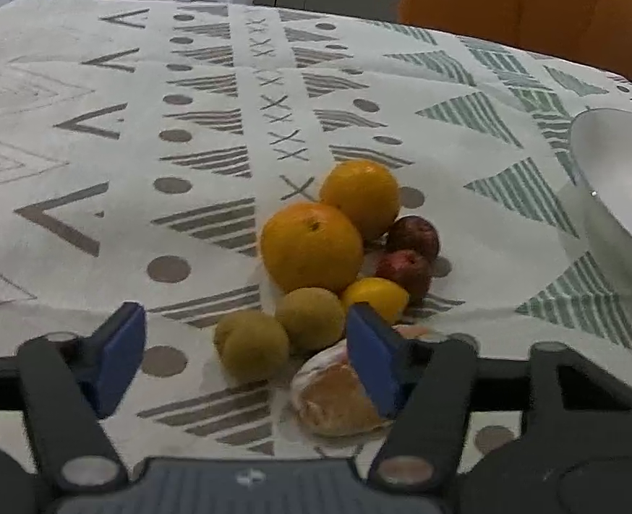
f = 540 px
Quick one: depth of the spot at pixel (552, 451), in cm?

6.6 cm

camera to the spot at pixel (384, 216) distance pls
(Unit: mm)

247 mm

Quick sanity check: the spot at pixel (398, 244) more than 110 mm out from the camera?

yes

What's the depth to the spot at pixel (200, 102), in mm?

322 mm

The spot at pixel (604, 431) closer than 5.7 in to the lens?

yes

